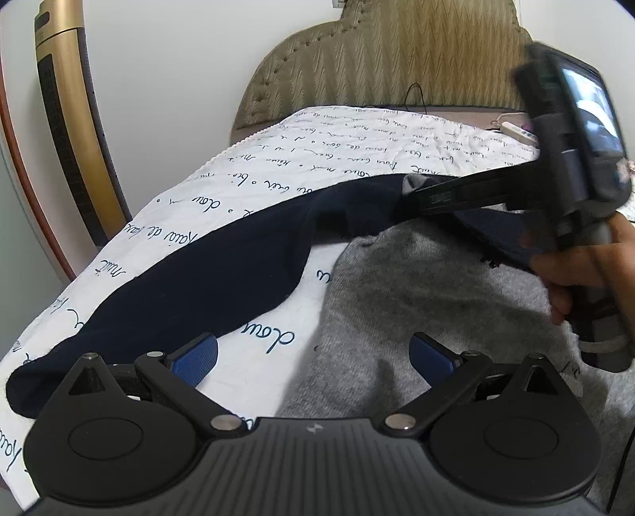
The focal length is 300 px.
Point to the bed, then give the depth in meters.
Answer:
(278, 167), 0.392 meters

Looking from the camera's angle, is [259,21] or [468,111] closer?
[259,21]

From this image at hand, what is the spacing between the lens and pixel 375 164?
1.363ft

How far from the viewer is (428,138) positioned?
0.523 m

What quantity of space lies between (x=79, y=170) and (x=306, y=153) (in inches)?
20.89

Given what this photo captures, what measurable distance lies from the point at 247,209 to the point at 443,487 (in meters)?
0.311

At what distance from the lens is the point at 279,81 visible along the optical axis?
765 mm

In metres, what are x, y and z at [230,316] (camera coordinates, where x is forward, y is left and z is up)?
(0.203, 0.058, -0.038)

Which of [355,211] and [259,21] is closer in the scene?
[355,211]

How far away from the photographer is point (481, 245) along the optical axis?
0.249 meters

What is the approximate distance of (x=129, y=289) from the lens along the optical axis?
0.208 m

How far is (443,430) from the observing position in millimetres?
54

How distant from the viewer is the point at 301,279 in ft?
0.762

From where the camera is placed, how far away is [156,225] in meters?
0.296

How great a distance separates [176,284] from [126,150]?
2.369 ft

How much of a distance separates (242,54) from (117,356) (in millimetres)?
869

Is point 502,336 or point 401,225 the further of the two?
point 401,225

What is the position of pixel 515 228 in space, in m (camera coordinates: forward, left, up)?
(0.254, -0.208, 0.036)
